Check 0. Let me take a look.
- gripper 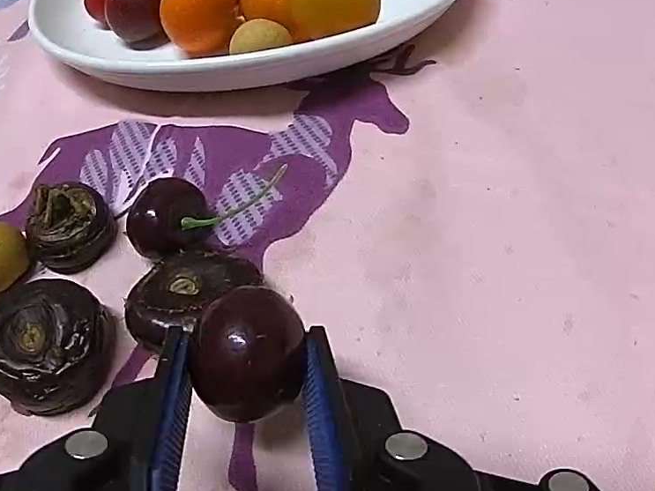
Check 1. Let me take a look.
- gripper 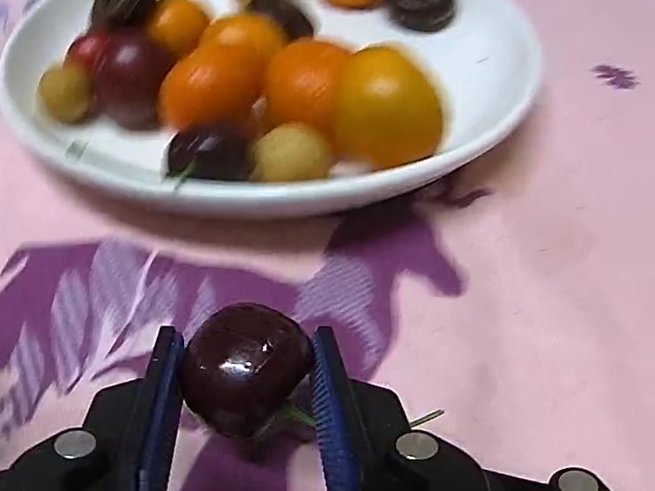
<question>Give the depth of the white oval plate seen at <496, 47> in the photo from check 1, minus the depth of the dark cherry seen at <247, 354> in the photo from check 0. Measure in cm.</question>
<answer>13.8 centimeters</answer>
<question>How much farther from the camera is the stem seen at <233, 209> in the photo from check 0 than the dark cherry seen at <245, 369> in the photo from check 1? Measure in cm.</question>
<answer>8.6 centimeters</answer>
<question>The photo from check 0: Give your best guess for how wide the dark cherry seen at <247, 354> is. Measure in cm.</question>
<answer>2.3 centimeters</answer>
